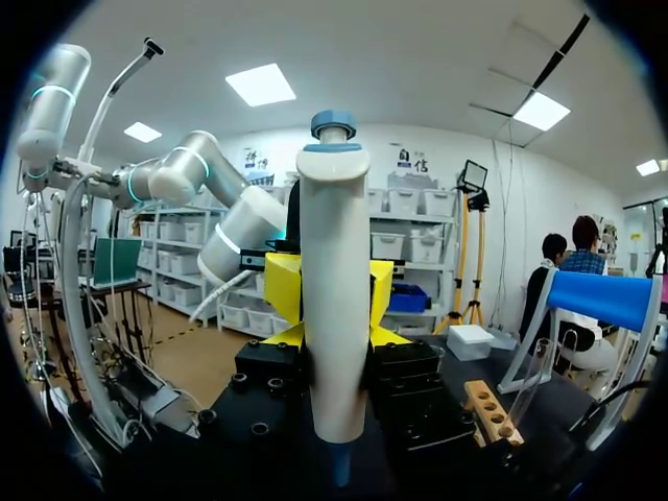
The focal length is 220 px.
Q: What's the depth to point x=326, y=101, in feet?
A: approx. 6.9 feet
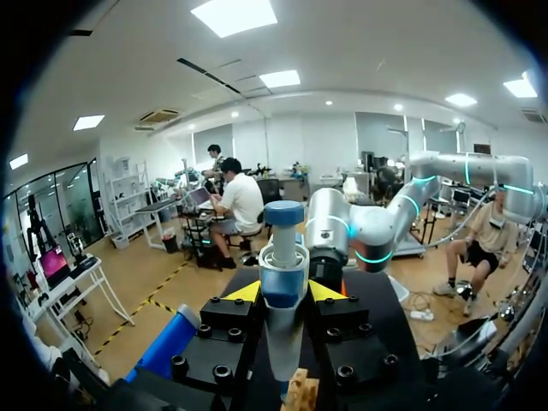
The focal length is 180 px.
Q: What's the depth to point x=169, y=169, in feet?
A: approx. 15.7 feet
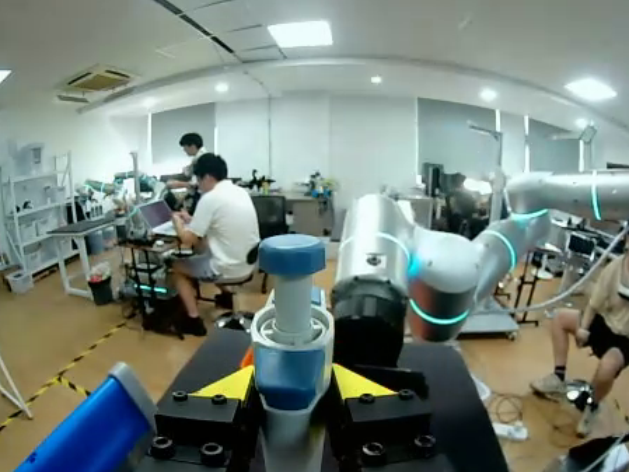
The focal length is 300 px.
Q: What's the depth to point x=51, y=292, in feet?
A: approx. 8.0 feet
